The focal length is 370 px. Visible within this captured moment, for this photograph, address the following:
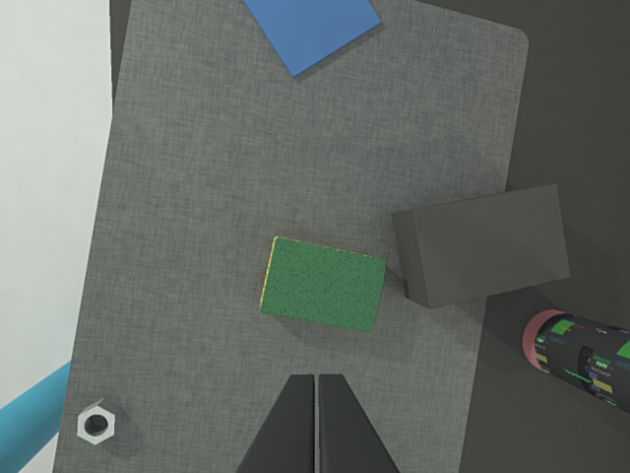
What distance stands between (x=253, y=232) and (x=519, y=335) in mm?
262

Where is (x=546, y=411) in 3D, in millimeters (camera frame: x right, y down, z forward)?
(220, 166, 353)

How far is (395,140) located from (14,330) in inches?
41.16

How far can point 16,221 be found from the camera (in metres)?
0.907

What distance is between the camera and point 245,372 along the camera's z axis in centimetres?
31.0

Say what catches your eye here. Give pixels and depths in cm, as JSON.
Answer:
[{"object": "nut", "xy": [94, 430], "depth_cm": 28.7}, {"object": "sponge", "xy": [323, 285], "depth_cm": 29.3}, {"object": "box", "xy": [480, 245], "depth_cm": 28.6}, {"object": "tile", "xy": [311, 28], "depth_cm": 30.8}]

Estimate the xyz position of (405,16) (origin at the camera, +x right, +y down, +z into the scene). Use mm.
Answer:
(78, -191, 324)

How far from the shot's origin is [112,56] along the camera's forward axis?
0.290m

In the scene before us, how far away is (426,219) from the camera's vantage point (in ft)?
0.916

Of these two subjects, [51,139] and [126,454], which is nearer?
[126,454]

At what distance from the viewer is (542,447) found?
0.353 meters

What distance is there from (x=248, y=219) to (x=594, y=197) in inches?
12.82

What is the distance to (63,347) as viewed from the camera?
0.929 meters

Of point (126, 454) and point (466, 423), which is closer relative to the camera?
point (126, 454)

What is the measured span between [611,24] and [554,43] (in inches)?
2.54

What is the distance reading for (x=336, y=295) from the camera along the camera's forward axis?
0.294 metres

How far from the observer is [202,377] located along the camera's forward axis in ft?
1.000

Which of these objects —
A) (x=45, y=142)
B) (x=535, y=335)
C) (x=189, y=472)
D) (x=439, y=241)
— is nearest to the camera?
(x=439, y=241)
